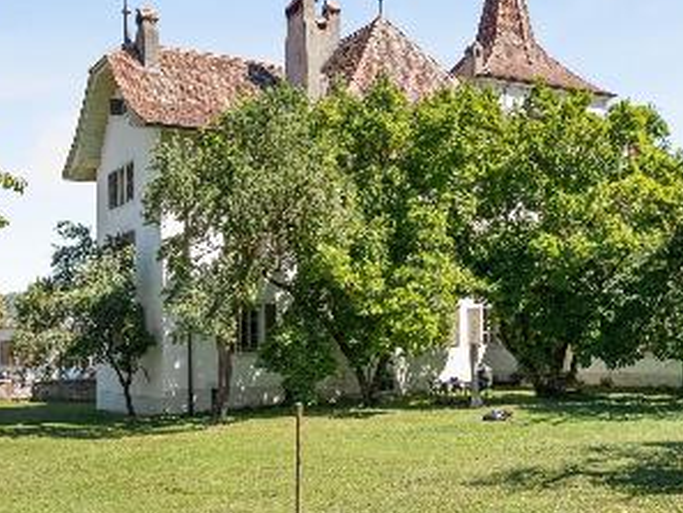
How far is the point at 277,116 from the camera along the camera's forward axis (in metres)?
27.3

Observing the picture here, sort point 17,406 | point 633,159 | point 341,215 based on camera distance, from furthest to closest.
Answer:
1. point 17,406
2. point 633,159
3. point 341,215

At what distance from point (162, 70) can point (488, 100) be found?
383 inches

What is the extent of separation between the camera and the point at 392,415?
28.0 m

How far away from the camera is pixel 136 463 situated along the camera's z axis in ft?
65.5

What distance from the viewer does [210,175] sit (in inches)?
1060

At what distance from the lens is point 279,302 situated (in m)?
32.1

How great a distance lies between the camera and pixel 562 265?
29.7 metres

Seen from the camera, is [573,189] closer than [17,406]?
Yes

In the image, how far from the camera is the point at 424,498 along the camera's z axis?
1447cm

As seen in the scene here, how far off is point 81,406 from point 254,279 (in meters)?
13.4

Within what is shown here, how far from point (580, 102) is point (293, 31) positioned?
9.81 m

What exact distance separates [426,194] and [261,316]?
6.02m

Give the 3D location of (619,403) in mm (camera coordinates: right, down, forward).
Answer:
(7062, 3725, 28774)

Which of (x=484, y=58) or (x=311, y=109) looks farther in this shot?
(x=484, y=58)

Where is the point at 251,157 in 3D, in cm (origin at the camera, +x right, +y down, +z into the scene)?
(-221, -243, 2715)

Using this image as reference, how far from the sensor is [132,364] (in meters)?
31.3

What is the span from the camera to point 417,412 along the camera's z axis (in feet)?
93.2

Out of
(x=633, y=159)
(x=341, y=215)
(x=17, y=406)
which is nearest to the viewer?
(x=341, y=215)

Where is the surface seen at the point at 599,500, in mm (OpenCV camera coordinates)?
(3084, 2917, 13631)

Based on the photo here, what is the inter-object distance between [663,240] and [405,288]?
269 inches

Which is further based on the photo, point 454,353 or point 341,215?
point 454,353

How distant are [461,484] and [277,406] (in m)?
17.0
